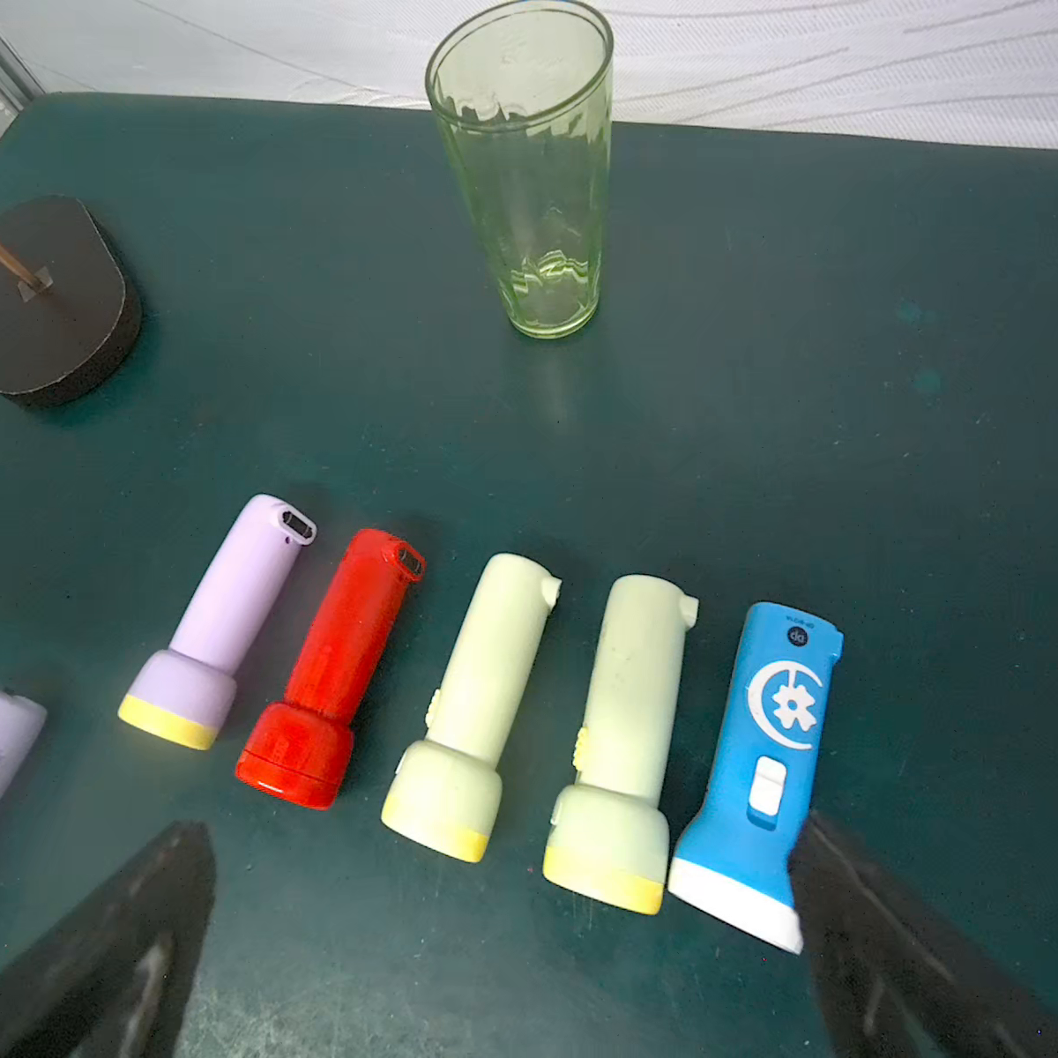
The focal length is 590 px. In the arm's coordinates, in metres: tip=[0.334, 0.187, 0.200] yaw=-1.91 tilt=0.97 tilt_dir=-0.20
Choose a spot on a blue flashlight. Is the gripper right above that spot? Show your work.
Blue flashlight: at (759, 760)
Where the gripper would land: (564, 857)
Gap right in the image ≈ 0.075 m
Gap up in the image ≈ 0.031 m
Image right, in the arm's axes = (cos(yaw), sin(yaw)) = (cos(-1.91), sin(-1.91)) = (-0.333, -0.943)
Image up, in the arm's axes = (-sin(yaw), cos(yaw)) = (0.943, -0.333)
Move = gap right × image right + gap up × image up = 0.075 × (-0.333, -0.943) + 0.031 × (0.943, -0.333) = (0.004, -0.081) m
Target = tip + move = (0.334, 0.187) + (0.004, -0.081) = (0.338, 0.106) m
Distance to move = √(0.004² + (-0.081)²) = 0.081 m
Lined up (within 0.02 m)? 0.081 ≥ 0.02, so no
